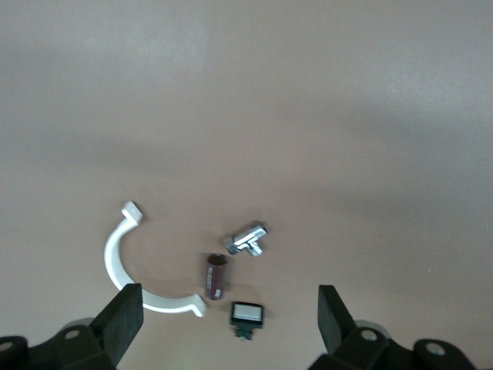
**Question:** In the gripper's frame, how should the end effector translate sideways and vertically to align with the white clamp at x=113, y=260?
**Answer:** Move 7.4in to the left and 2.6in down.

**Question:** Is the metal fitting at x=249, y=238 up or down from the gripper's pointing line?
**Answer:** You'd move down.

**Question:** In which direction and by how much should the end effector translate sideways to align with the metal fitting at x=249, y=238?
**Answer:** From here, 0.4in to the right.

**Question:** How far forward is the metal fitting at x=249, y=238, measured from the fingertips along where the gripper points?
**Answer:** 9.3in ahead.

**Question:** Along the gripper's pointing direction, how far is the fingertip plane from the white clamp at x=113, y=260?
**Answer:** 10.4in ahead.

